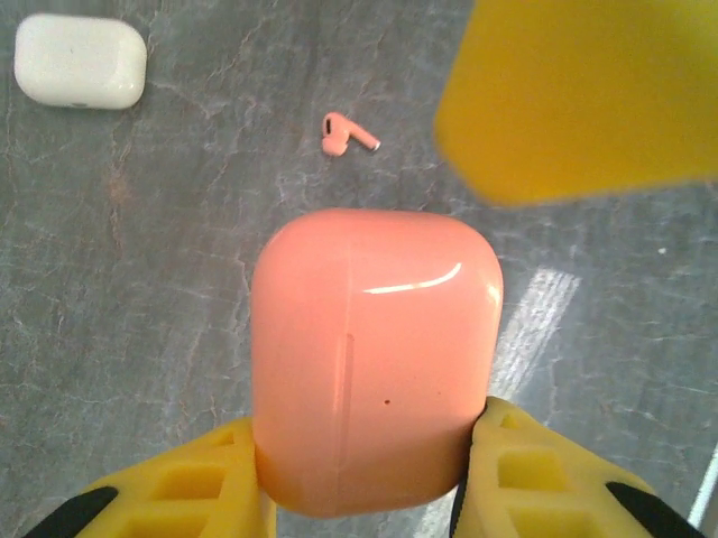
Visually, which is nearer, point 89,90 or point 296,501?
point 296,501

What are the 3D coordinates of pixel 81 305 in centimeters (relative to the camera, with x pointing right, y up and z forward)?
(-13.7, -1.8, 22.0)

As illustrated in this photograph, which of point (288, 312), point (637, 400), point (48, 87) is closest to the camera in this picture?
point (288, 312)

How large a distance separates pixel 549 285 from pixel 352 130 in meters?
0.14

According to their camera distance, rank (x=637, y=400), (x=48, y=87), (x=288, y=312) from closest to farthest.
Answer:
(x=288, y=312) < (x=48, y=87) < (x=637, y=400)

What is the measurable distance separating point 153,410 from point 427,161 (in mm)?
195

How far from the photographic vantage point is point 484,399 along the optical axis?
0.257ft

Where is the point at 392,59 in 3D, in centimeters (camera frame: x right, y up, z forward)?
(2.2, 12.1, 25.3)

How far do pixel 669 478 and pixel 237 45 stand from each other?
13.41 inches

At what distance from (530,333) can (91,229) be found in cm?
24.0

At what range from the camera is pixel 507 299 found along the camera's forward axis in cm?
24.4

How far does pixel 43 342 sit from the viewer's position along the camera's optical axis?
216 mm

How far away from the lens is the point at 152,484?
0.06m

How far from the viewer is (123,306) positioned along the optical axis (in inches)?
8.75

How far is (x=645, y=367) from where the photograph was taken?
0.817ft

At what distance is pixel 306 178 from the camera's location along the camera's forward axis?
24.0 centimetres

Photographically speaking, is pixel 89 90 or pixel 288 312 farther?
pixel 89 90

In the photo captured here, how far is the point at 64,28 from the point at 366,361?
0.24 m

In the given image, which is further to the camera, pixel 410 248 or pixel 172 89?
pixel 172 89

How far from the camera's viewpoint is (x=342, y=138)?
0.23 meters

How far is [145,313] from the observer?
0.732 ft

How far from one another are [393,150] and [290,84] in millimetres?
68

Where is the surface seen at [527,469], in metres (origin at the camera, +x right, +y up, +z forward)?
(0.027, -0.031, 0.068)
